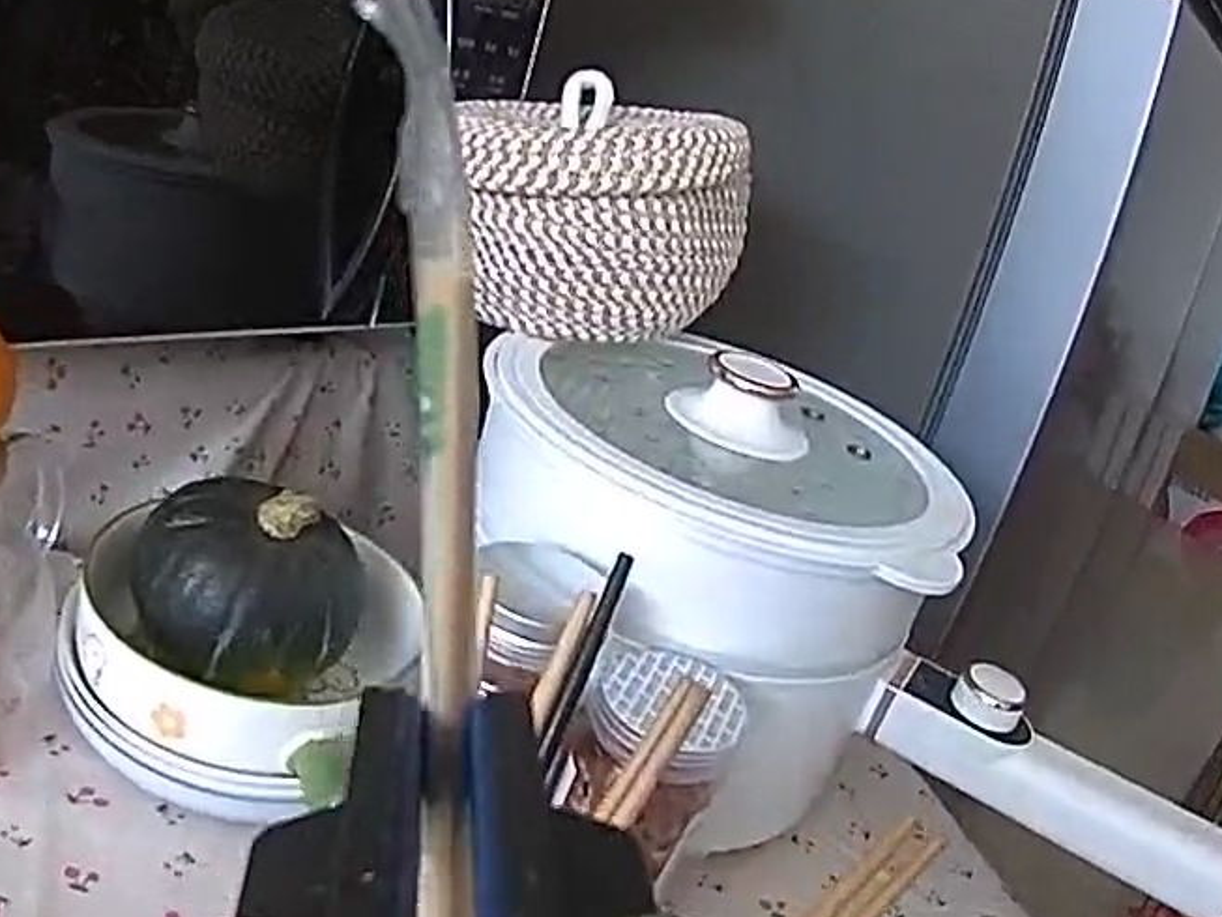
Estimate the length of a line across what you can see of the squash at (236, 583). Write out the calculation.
Real size ≈ 9.7 cm
Endpoints: (133, 549), (358, 624)
Size in the image = √((358 - 133)² + (624 - 549)²) = 237 px
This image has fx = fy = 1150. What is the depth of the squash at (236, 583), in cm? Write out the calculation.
Distance from the camera = focal length · real size / size in the image = 1150 · 9.7 / 237 = 47.1 cm
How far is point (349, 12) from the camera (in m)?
0.566
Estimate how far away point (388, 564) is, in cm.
51.9
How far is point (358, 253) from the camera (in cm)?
65.0
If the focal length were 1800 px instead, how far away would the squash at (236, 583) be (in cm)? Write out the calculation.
Distance from the camera = focal length · real size / size in the image = 1800 · 9.7 / 237 = 73.7 cm
